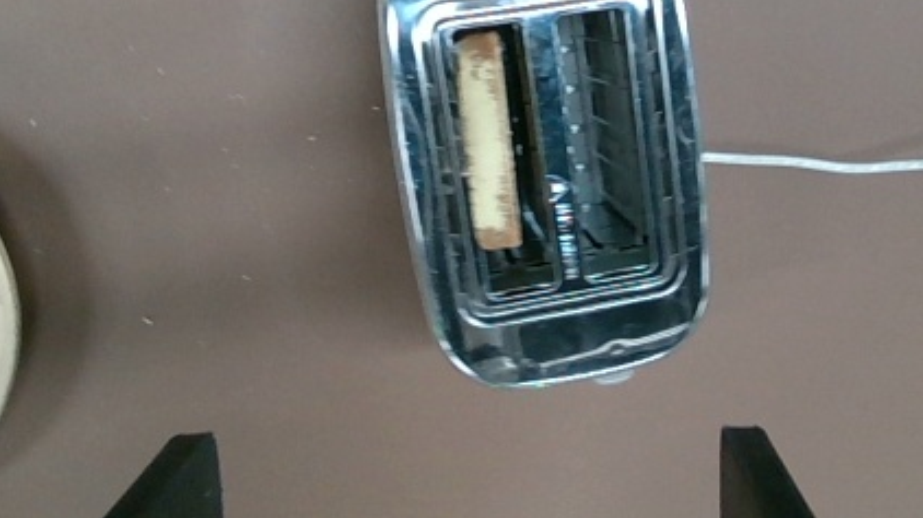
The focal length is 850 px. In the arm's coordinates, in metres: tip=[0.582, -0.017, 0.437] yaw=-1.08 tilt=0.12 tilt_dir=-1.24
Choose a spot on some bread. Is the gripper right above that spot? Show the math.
Bread: pixel (486, 169)
Going straight down, the gripper lands at: (439, 188)
Offset right in the image ≈ 0.023 m
Offset up in the image ≈ 0.008 m
Image right, in the arm's axes = (cos(yaw), sin(yaw)) = (cos(-1.08), sin(-1.08)) = (0.471, -0.882)
Image up, in the arm's axes = (-sin(yaw), cos(yaw)) = (0.882, 0.471)
Move = offset right · image right + offset up · image up = 0.023 · (0.471, -0.882) + 0.008 · (0.882, 0.471) = (0.018, -0.017) m
Target = tip + move = (0.582, -0.017) + (0.018, -0.017) = (0.600, -0.034) m
Length of the move = √(0.018² + (-0.017)²) = 0.025 m
Lined up (within 0.02 m)? 0.025 ≥ 0.02, so no
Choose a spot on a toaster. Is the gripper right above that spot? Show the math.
Toaster: pixel (545, 143)
Going straight down, the gripper lands at: (439, 188)
Offset right in the image ≈ 0.053 m
Offset up in the image ≈ 0.021 m
Image right, in the arm's axes = (cos(yaw), sin(yaw)) = (cos(-1.08), sin(-1.08)) = (0.471, -0.882)
Image up, in the arm's axes = (-sin(yaw), cos(yaw)) = (0.882, 0.471)
Move = offset right · image right + offset up · image up = 0.053 · (0.471, -0.882) + 0.021 · (0.882, 0.471) = (0.043, -0.037) m
Target = tip + move = (0.582, -0.017) + (0.043, -0.037) = (0.625, -0.054) m
Length of the move = √(0.043² + (-0.037)²) = 0.057 m
Lined up (within 0.02 m)? 0.057 ≥ 0.02, so no
